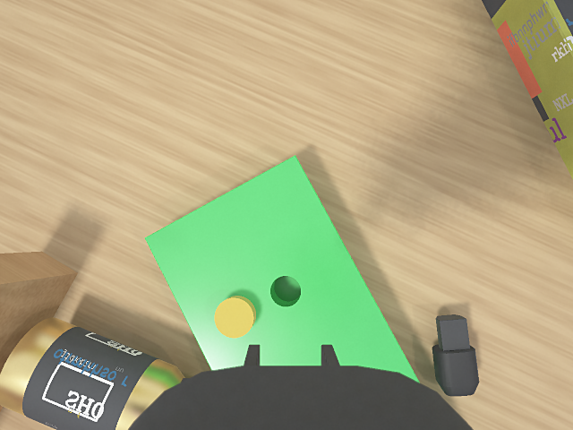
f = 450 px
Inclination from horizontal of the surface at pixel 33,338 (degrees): 50°
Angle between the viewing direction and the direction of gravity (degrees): 5°
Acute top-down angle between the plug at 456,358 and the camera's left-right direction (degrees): 84°
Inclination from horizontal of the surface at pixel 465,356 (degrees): 2°
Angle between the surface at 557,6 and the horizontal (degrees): 0°
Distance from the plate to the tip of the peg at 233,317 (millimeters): 9 millimeters
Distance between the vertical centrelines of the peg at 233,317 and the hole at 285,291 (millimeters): 29 millimeters
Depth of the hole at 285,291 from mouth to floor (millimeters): 21 millimeters
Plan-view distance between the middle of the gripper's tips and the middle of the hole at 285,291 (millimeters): 15 millimeters
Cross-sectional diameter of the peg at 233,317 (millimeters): 21 millimeters
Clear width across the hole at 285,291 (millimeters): 16 millimeters
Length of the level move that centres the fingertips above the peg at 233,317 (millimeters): 35 millimeters
